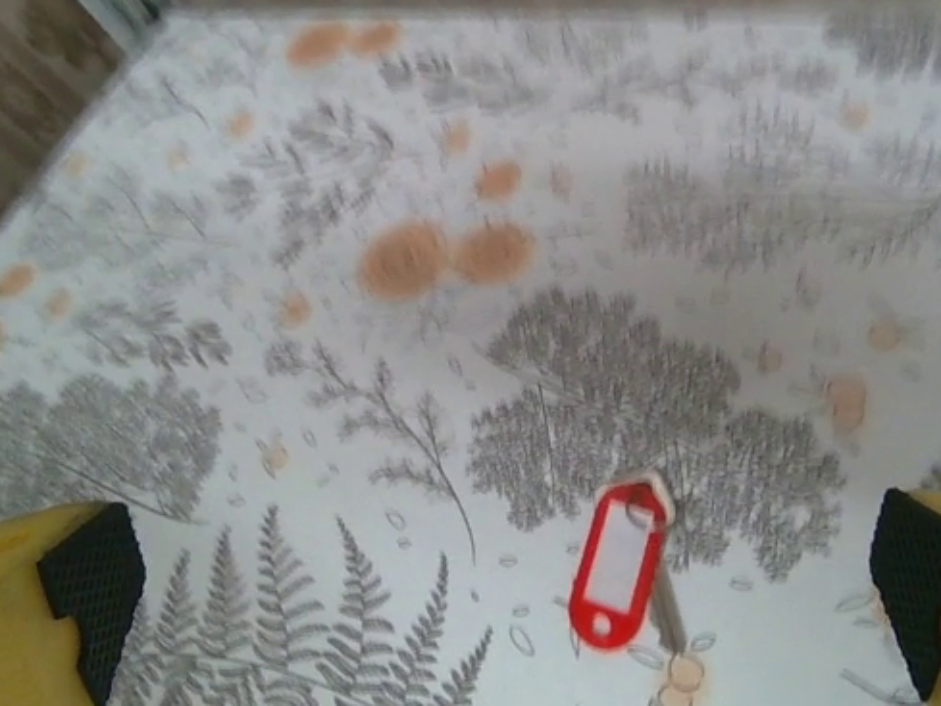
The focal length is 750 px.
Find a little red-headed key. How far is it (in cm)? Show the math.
Position in the image: (616, 564)
Endpoints: (614, 485), (628, 644)
Span in pixels = √((628 - 614)² + (644 - 485)²) = 160 px
Physical span ≈ 4.6 cm
Distance from the camera = focal length × physical span / span in pixels = 750 × 4.6 / 160 = 21.6 cm
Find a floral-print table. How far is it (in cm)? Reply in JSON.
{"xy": [453, 170], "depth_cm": 34.7}
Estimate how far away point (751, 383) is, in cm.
24.8
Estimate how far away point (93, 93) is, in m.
0.563
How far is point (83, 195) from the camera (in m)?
0.431
